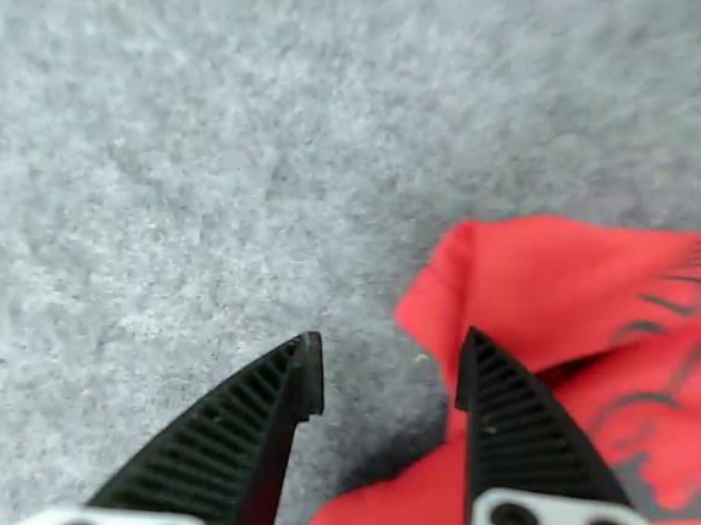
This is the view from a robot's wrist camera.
Distance from the spot at (360, 369) to the spot at (50, 325) (cm)? Just the number.
Answer:
9
Distance from the spot at (311, 133) to the spot at (72, 205) (cm)? Just the number.
Answer:
6
Distance from the spot at (644, 72) to the spot at (167, 165) (cm)? Just the number.
Answer:
12
Estimate depth: the spot at (50, 325). (Unit: cm) Just the number.
Answer:
15
Depth of the spot at (360, 369) from the viewer (cm)? Just the number.
Answer:
16
